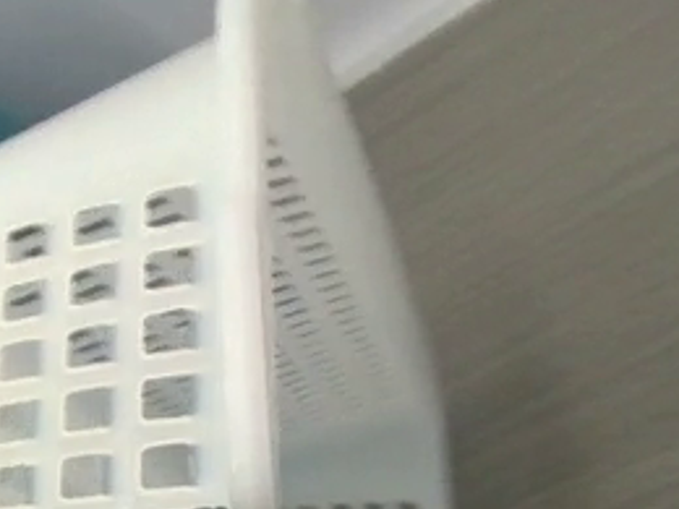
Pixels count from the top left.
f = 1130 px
Query: Camera distance of the surface at (205, 191)?
Result: 16.6 cm
Query: Taking depth into account, what's the distance between the surface at (176, 296) and the surface at (176, 338)?
Result: 0.7 cm
Query: what's the real distance the surface at (466, 223) to the surface at (205, 191)
Result: 40.8 cm
Query: What's the distance from my viewpoint to the surface at (466, 223)?
Result: 56.6 cm
